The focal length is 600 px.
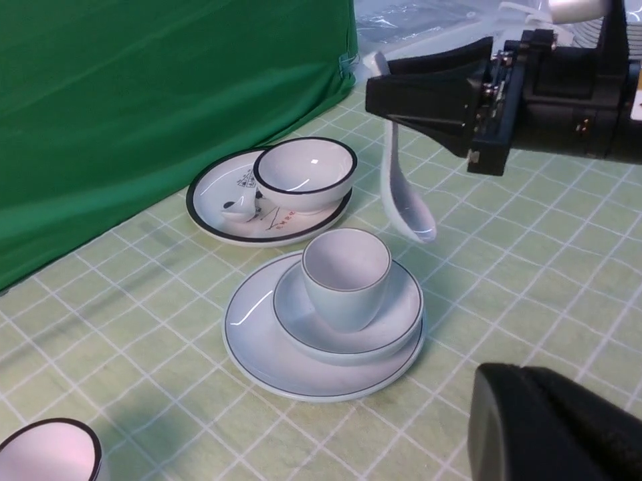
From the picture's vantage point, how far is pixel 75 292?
1.964 feet

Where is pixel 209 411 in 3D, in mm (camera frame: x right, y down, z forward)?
(-91, 141, 490)

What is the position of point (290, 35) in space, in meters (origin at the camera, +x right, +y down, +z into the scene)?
(-0.040, -0.267, 0.790)

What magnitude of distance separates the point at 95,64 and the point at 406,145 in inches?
15.21

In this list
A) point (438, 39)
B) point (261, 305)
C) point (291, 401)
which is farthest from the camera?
point (438, 39)

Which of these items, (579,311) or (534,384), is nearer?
(534,384)

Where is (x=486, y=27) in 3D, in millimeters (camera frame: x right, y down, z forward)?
(283, -367, 1063)

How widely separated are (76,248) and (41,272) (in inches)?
1.82

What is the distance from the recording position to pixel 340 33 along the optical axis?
0.86 metres

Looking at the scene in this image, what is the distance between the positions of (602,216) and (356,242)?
30.7cm

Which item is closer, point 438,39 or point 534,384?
point 534,384

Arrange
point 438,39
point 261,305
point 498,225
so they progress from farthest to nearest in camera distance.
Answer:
point 438,39, point 498,225, point 261,305

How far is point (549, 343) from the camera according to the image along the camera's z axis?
20.95 inches

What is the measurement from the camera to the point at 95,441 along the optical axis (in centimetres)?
38.7

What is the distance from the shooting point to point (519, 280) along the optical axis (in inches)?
23.31

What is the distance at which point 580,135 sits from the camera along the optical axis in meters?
0.34

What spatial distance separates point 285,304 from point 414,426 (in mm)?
144

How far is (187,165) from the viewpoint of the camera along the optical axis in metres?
0.74

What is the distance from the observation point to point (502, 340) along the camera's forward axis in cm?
53.5

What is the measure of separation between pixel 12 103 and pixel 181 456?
0.36m

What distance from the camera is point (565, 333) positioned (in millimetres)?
539

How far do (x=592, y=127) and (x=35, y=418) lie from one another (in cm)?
46.1
